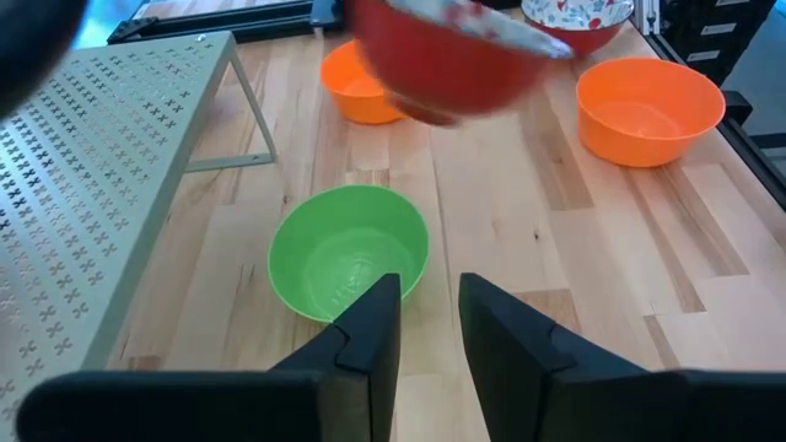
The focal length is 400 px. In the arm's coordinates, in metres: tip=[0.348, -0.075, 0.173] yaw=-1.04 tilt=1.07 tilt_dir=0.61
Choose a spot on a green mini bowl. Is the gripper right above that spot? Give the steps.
Green mini bowl: pixel (348, 251)
Where the gripper would land: below the image
Offset right in the image ≈ -0.077 m
Offset up in the image ≈ 0.147 m
Image right, in the arm's axes = (cos(yaw), sin(yaw)) = (cos(-1.04), sin(-1.04)) = (0.506, -0.862)
Image up, in the arm's axes = (-sin(yaw), cos(yaw)) = (0.862, 0.506)
Move = offset right × image right + offset up × image up = -0.077 × (0.506, -0.862) + 0.147 × (0.862, 0.506) = (0.088, 0.141) m
Target = tip + move = (0.348, -0.075) + (0.088, 0.141) = (0.436, 0.066) m
Distance to move = √(0.088² + 0.141²) = 0.166 m
Lined up (within 0.02 m)? 0.166 ≥ 0.02, so no
